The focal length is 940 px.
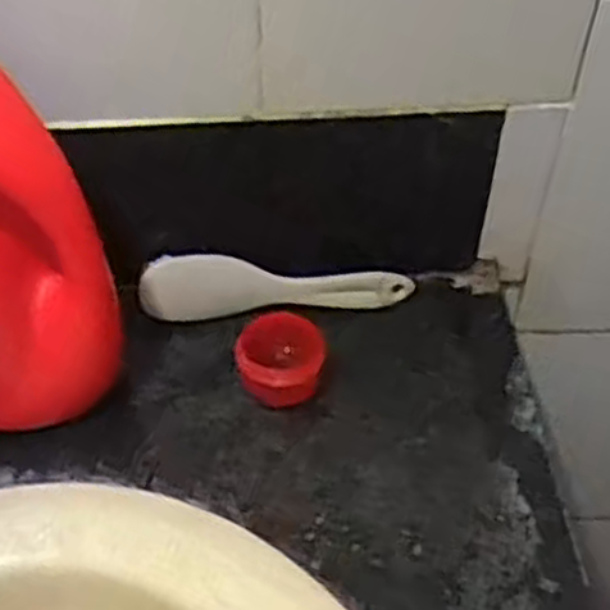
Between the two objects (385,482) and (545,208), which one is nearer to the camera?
(385,482)

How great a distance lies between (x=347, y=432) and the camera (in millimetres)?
609

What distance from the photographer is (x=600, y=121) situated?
65.0 centimetres

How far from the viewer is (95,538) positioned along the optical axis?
0.541 m

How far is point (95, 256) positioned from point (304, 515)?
20.1 cm

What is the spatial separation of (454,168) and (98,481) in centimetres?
32.2

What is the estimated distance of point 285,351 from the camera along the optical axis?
0.623 metres

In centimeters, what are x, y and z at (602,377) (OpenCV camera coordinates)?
(25.4, 6.2, 82.9)

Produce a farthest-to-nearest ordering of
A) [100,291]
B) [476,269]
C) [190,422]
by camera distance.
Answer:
[476,269], [190,422], [100,291]

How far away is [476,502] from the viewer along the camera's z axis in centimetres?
58.1

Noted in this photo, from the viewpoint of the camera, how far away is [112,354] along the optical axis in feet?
1.858

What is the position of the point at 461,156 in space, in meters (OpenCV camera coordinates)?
(0.107, -0.102, 0.654)

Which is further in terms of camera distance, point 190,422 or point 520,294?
point 520,294

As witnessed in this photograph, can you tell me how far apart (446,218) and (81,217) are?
11.37 inches

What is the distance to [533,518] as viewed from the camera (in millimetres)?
574

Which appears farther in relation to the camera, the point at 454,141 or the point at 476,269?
the point at 476,269

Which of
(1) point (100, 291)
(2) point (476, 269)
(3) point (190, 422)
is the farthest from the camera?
(2) point (476, 269)

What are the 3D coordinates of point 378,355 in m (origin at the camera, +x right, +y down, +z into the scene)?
(0.050, 0.035, 0.654)

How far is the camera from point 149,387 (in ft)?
2.069

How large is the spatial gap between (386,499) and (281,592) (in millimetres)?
96

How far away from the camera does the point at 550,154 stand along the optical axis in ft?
2.214

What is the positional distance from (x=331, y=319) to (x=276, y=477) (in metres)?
0.136

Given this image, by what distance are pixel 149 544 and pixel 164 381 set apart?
0.131 m
